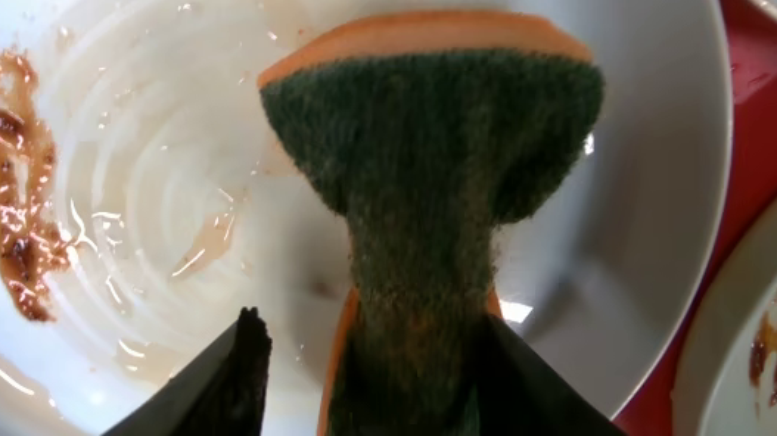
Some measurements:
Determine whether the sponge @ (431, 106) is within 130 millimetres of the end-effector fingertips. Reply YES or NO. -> YES
